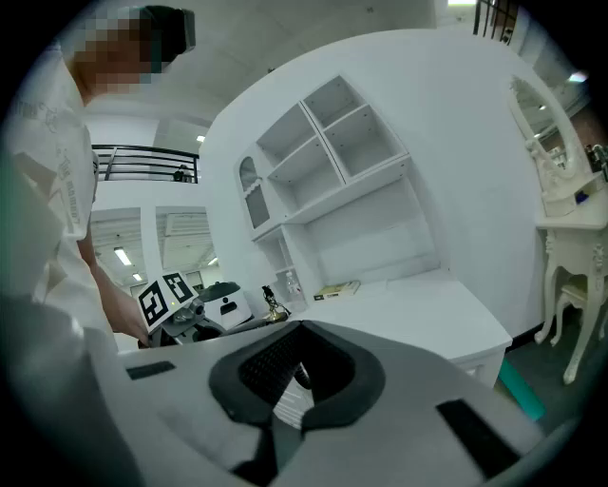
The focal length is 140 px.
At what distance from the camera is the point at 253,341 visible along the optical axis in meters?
0.076

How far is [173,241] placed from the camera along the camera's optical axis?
2.590m

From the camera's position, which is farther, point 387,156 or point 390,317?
point 387,156

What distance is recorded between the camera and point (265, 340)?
0.261ft

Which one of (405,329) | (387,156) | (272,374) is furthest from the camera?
(387,156)

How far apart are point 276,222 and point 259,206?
0.608ft

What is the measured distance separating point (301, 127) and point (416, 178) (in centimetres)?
75.8

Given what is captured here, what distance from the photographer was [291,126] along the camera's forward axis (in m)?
0.761

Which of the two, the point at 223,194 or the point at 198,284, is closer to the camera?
the point at 223,194

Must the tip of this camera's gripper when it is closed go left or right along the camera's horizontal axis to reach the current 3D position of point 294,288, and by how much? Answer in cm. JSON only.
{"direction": "left", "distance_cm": 4.9}

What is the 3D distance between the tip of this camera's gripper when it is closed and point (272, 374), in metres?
0.047

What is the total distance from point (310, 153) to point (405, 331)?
876 mm

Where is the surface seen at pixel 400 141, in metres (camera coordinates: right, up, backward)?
(0.367, 0.401, -0.419)

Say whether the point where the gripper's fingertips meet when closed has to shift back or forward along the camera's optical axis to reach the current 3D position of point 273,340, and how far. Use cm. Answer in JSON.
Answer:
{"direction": "back", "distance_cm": 2.8}

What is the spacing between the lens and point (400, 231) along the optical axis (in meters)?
0.669

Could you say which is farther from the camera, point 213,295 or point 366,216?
point 213,295

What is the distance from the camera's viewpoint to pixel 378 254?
2.437 feet

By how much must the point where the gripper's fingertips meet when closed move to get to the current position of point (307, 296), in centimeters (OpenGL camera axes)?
(2.0, -22.6, -66.1)

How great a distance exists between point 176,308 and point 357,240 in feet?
2.681

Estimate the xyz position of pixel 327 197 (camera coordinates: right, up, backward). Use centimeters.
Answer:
(10.1, 21.8, -62.5)

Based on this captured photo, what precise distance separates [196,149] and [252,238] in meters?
4.331

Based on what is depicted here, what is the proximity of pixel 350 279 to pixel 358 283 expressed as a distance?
0.073 m

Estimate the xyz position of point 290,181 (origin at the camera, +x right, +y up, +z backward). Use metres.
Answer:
(-0.100, 0.440, -0.928)

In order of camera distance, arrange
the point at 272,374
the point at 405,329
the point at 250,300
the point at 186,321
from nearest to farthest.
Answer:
the point at 272,374 < the point at 186,321 < the point at 405,329 < the point at 250,300

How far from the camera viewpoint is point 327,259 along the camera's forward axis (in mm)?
914

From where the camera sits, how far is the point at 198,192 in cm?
199.3

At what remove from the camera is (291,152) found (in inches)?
36.04
